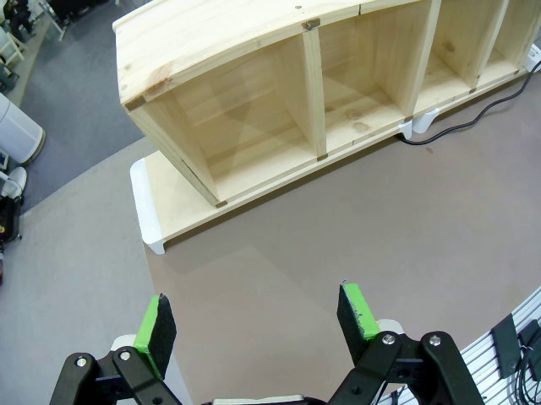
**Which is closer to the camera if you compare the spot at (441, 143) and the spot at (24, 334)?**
The spot at (441, 143)

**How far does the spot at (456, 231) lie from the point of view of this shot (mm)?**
485 mm

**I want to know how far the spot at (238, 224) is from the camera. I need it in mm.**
571 mm

